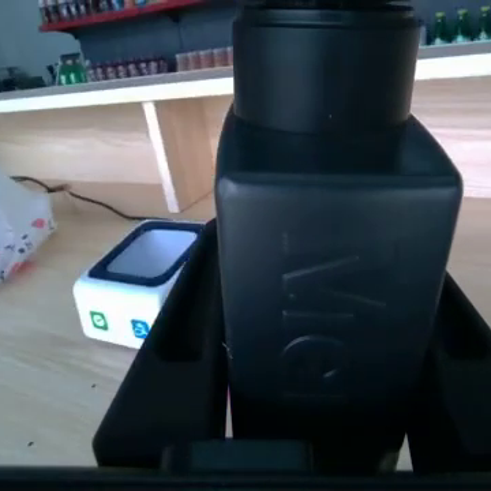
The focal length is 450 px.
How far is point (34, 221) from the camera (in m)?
0.569
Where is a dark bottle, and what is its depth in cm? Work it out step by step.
Pixel: (338, 192)
Endpoints: (218, 237), (450, 237)
Size in pixels = 450 - 218 = 232 px
Physical size: about 3.5 cm
Distance from the camera = focal length * physical size / size in pixels = 450 * 3.5 / 232 = 6.8 cm
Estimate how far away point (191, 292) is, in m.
0.096
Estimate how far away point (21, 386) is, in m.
0.363
